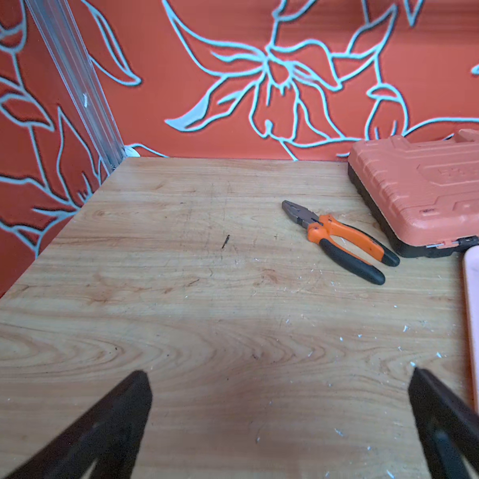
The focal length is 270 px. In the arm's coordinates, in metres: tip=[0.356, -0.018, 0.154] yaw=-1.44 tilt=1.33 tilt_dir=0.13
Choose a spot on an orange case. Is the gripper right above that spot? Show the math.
Orange case: at (468, 190)
Spot straight below the gripper: (280, 471)
Offset right in the image ≈ 0.226 m
Offset up in the image ≈ 0.229 m
Image right, in the arm's axes = (cos(yaw), sin(yaw)) = (cos(-1.44), sin(-1.44)) = (0.130, -0.991)
Image up, in the arm's axes = (-sin(yaw), cos(yaw)) = (0.991, 0.130)
Move = offset right × image right + offset up × image up = 0.226 × (0.130, -0.991) + 0.229 × (0.991, 0.130) = (0.256, -0.194) m
Target = tip + move = (0.356, -0.018) + (0.256, -0.194) = (0.612, -0.212) m
Distance to move = √(0.256² + (-0.194)²) = 0.321 m
Lined up (within 0.02 m)? 0.321 ≥ 0.02, so no
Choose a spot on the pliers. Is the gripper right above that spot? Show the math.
Pliers: at (321, 226)
Spot straight below the gripper: (280, 471)
Offset right in the image ≈ 0.056 m
Offset up in the image ≈ 0.220 m
Image right, in the arm's axes = (cos(yaw), sin(yaw)) = (cos(-1.44), sin(-1.44)) = (0.130, -0.991)
Image up, in the arm's axes = (-sin(yaw), cos(yaw)) = (0.991, 0.130)
Move = offset right × image right + offset up × image up = 0.056 × (0.130, -0.991) + 0.220 × (0.991, 0.130) = (0.225, -0.027) m
Target = tip + move = (0.356, -0.018) + (0.225, -0.027) = (0.581, -0.045) m
Distance to move = √(0.225² + (-0.027)²) = 0.227 m
Lined up (within 0.02 m)? 0.227 ≥ 0.02, so no
